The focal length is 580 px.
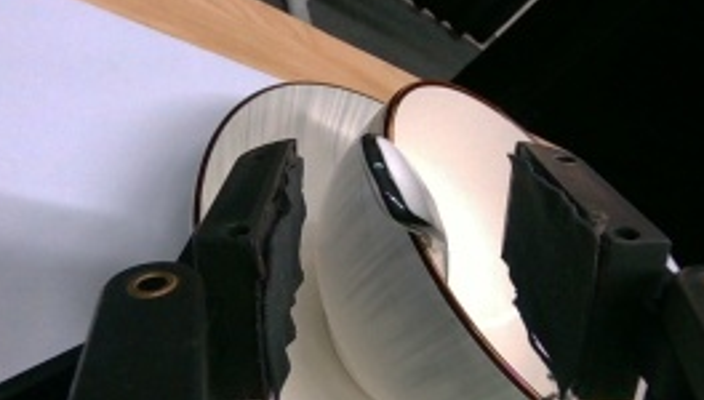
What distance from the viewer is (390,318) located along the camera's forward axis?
0.428 ft

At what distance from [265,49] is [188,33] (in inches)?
2.00

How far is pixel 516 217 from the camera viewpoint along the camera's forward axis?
0.356ft

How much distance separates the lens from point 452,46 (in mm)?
2534

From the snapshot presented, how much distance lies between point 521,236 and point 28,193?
0.125 metres

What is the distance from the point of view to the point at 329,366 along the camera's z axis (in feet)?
0.570

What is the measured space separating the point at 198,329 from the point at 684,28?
1.368 metres

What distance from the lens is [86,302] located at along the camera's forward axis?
0.477 ft

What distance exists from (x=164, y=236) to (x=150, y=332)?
116 millimetres

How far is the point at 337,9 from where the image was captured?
1953 mm

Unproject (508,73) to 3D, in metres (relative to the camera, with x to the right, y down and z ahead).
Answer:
(0.387, -0.315, 1.423)

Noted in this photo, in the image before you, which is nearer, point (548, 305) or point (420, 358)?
point (548, 305)

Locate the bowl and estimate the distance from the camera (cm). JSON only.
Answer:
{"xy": [414, 342], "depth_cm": 12.7}

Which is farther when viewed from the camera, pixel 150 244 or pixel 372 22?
pixel 372 22

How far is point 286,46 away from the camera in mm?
333

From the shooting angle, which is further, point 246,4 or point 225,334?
point 246,4

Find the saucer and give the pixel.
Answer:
(254, 137)

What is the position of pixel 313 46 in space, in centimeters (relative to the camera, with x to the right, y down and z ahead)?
(-2.4, -9.5, 35.4)

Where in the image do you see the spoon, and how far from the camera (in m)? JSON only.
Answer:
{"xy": [393, 182], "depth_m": 0.128}

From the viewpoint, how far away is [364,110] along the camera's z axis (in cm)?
24.0
